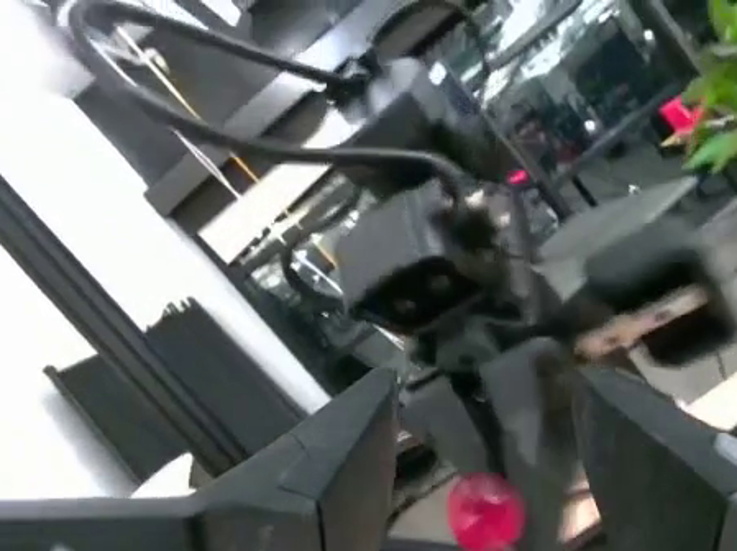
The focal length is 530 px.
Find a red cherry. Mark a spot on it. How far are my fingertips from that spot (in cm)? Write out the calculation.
Where the fingertips would meet: at (494, 385), depth ≈ 10.9 cm
Red cherry: at (485, 502), depth ≈ 16.1 cm
Forward = object depth - fingertip depth = 16.1 - 10.9 = 5.2 cm
Right of the fingertips ≈ 0.2 cm
Down from the fingertips ≈ 4.5 cm
Total distance = √(forward² + right² + down²) = √(5.2² + 0.2² + 4.5²) = 6.9 cm
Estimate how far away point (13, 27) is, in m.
3.300
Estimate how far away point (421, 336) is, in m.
0.226
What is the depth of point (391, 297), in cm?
20.4
